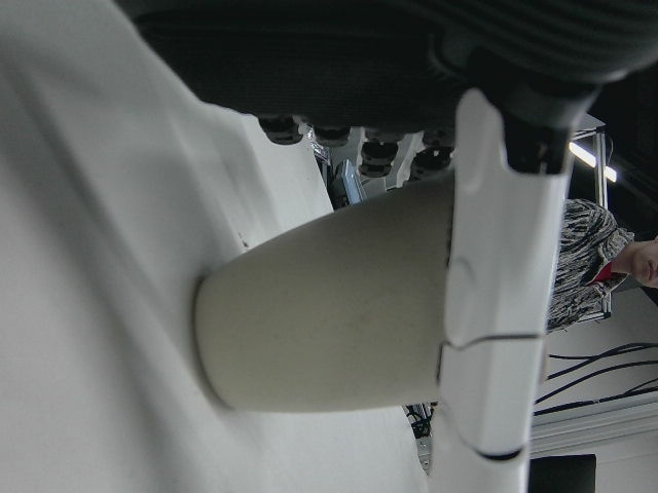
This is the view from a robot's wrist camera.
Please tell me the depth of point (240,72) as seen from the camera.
About 8.8 centimetres from the camera.
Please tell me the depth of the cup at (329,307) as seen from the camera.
About 13.0 centimetres from the camera.
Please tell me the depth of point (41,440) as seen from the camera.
About 9.4 centimetres from the camera.
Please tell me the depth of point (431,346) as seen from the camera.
About 12.6 centimetres from the camera.
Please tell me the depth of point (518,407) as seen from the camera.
About 10.0 centimetres from the camera.
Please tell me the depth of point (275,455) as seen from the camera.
About 20.3 centimetres from the camera.
